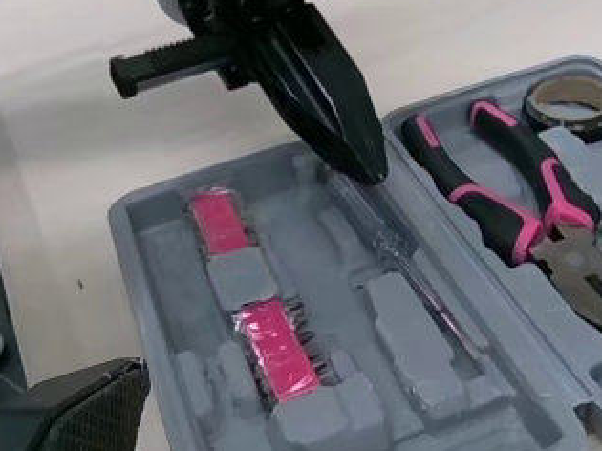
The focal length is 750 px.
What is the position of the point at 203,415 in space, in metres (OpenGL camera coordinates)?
(-0.033, -0.064, -0.250)

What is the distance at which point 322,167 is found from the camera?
0.34 metres

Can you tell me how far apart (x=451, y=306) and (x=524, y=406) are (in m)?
0.05

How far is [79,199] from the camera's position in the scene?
38.4 cm

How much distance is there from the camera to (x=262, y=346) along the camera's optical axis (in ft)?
0.86

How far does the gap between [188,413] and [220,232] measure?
88 mm

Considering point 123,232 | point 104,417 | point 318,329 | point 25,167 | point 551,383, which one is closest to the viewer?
point 104,417

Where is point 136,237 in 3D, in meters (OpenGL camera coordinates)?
(-0.069, -0.006, -0.322)

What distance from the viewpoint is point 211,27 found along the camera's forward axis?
294 mm

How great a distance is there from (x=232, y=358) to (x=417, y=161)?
127 millimetres

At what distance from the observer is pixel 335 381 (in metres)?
0.25

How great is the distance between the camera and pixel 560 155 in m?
0.32

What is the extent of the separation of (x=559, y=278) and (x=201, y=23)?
0.16m

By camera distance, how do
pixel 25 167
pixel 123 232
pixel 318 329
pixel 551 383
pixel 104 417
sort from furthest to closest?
pixel 25 167 > pixel 123 232 > pixel 318 329 > pixel 551 383 > pixel 104 417

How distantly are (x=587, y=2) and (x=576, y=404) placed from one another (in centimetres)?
30.4

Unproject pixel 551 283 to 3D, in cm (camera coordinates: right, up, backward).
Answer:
(9.2, -2.1, -26.8)

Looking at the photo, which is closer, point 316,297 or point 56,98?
point 316,297

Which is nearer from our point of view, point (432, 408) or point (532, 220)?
point (432, 408)

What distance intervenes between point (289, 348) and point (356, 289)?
4.1 cm

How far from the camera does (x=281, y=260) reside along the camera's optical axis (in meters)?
0.31

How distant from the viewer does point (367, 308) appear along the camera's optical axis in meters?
0.28

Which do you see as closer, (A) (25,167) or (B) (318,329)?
(B) (318,329)

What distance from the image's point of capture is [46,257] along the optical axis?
0.35m
